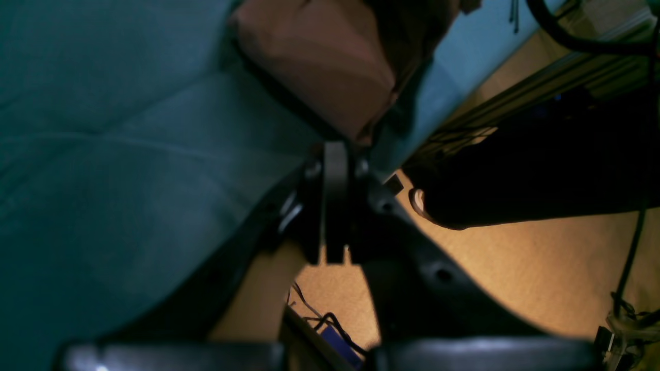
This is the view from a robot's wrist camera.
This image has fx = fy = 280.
(1) Could you estimate how far the T-shirt at (319, 62) is from the camera?
Solution: Estimated at 22.6 cm.
(2) Under 70 cm from the camera, the spot at pixel (575, 277)?
Solution: no
(3) distance camera the spot at pixel (63, 121)
Solution: That's 19.1 cm.
(4) i need the depth for the spot at pixel (317, 305)
Solution: 96.4 cm, roughly.
(5) the spot at pixel (514, 258) or the spot at pixel (183, 178) nearer to camera
Solution: Looks like the spot at pixel (183, 178).
